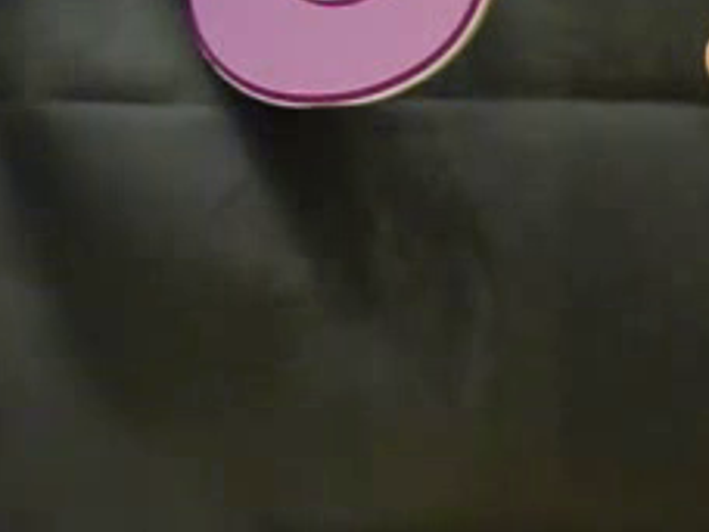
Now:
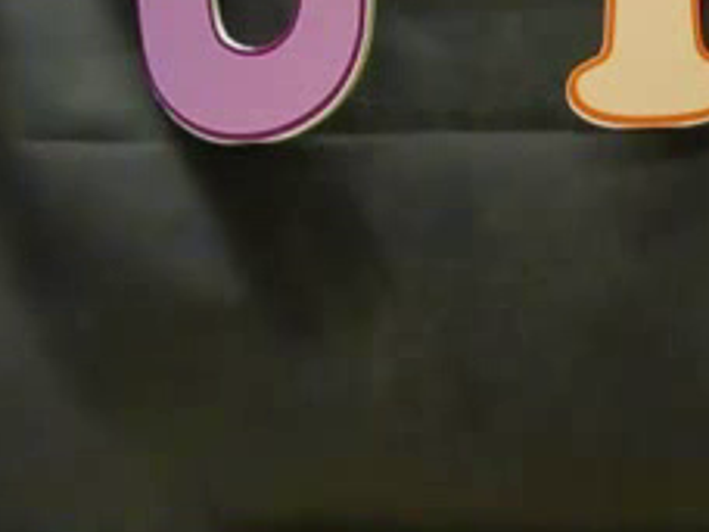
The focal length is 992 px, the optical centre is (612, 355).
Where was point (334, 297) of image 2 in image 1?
[424, 283]
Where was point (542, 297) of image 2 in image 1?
[665, 286]
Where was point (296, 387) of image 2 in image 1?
[378, 386]
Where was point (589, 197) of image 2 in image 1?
out of view
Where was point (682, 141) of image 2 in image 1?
out of view
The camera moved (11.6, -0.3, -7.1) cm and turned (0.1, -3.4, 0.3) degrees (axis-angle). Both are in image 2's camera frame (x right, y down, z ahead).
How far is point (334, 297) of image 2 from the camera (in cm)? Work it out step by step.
Match in image 1: (424, 283)
Lens distortion: too large to triangulate
Depth by eye: about 67.8 cm
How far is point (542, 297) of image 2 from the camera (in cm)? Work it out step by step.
Match in image 1: (665, 286)
Lens distortion: too large to triangulate
Depth by eye: about 67.5 cm
